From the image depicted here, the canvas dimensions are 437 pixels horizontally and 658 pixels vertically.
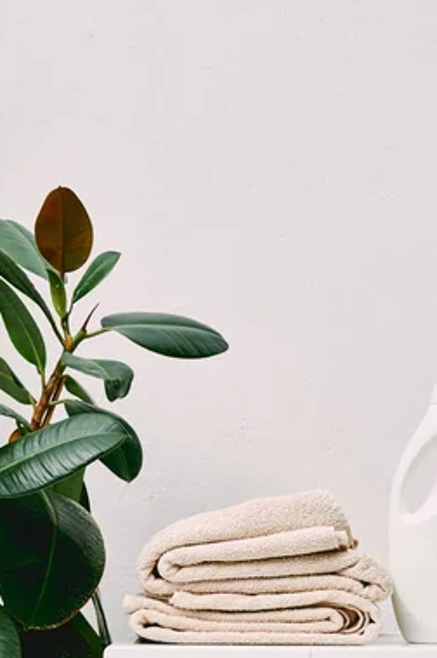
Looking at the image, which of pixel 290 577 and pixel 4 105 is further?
pixel 4 105

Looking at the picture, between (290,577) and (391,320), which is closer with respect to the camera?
(290,577)

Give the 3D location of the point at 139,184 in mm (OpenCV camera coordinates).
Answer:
(-114, -208, 1795)

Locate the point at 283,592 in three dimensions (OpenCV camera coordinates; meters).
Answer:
(0.07, 0.28, 1.30)

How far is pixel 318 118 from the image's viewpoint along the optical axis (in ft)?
5.89

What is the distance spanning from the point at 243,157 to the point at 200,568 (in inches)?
27.7

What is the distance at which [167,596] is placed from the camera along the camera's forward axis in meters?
1.33

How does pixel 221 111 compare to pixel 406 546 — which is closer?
pixel 406 546

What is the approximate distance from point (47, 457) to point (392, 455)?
700mm

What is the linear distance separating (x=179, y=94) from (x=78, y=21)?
7.3 inches

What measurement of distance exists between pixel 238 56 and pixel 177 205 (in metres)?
0.23

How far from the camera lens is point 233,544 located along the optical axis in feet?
4.25

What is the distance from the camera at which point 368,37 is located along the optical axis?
181 cm

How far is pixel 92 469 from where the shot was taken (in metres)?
1.74

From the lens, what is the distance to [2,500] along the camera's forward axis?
1256mm

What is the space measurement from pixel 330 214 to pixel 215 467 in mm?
397

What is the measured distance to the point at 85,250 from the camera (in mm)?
1432

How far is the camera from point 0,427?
5.76 feet

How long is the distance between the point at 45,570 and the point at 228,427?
1.77 ft

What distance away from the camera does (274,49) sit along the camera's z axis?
5.93 feet

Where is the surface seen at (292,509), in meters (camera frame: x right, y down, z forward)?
(0.08, 0.19, 1.32)
